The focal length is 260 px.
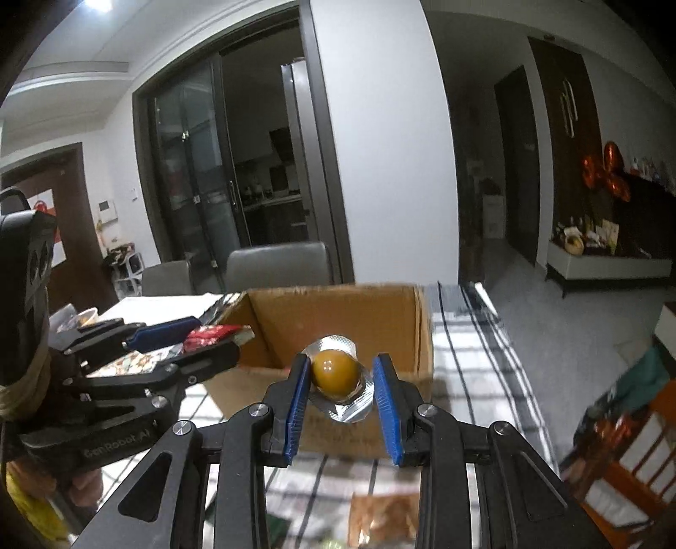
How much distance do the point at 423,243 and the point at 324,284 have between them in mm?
812

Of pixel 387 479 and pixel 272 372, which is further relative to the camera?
pixel 387 479

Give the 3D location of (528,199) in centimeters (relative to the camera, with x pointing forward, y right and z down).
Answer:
(211.2, 196.8, -96.2)

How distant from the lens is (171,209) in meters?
1.656

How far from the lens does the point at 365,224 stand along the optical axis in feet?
4.389

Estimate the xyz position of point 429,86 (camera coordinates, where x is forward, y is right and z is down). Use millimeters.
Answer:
(921, 426, -990)

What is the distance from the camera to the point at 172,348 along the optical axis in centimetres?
50.7

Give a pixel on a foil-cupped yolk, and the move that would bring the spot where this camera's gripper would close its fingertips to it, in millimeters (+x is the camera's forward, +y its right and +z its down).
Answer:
(336,371), offset (-15, -4, 0)

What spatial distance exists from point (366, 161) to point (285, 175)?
2663 millimetres

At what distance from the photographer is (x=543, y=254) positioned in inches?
75.31

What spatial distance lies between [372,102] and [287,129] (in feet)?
8.393

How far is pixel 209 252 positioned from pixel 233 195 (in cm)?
51.5

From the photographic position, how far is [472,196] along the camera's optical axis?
296.2 centimetres

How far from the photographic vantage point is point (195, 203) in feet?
5.199

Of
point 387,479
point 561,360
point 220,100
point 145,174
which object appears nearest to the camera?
point 387,479

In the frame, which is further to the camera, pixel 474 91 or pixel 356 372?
pixel 474 91

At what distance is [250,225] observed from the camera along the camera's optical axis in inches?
132.50

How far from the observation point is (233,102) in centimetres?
284.1
